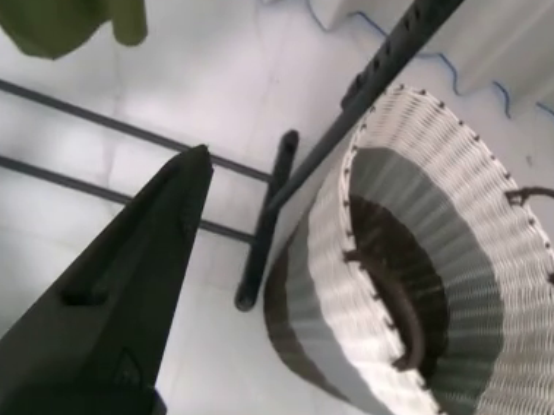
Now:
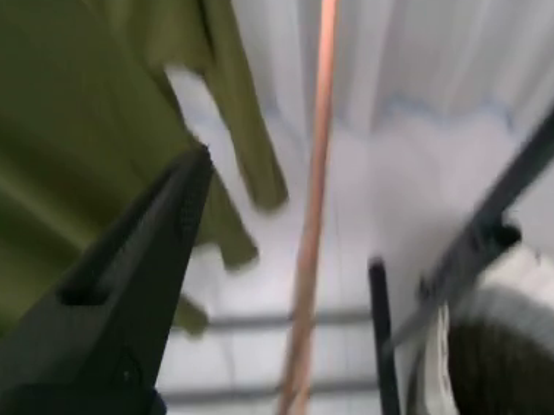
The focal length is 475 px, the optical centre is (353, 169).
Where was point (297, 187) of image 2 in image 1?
[241, 39]
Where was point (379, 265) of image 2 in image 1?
[293, 139]
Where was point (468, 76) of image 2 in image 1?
hidden
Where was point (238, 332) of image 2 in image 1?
[130, 137]
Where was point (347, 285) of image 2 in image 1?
[256, 144]
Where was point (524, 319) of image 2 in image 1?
[414, 209]
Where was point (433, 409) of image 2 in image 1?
[323, 201]
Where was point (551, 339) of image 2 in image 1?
[431, 237]
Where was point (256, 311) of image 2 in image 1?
[156, 128]
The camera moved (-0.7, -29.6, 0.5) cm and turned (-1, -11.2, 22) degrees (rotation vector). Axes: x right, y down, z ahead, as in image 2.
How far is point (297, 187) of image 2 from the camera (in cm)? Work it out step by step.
Same point in image 1: (241, 39)
Lens distortion: small
Corrected for the turn = (241, 39) rotated by (1, 11.2, -22) degrees = (293, 68)
Disparity in y = 68 - 187 = -119 px
Pixels from centre = 68 - 169 = -101 px
Depth = (focal length * move down - pixels from centre * move ahead) / disparity = (475 * (-29.6) - (-101) * 0.5) / (-119) = (-14060 - (-50.5)) / (-119) = -14009.5 / (-119) = 117.7 cm
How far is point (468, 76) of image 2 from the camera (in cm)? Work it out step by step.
Same point in image 1: hidden, so can't triangulate
Depth: about 115.9 cm
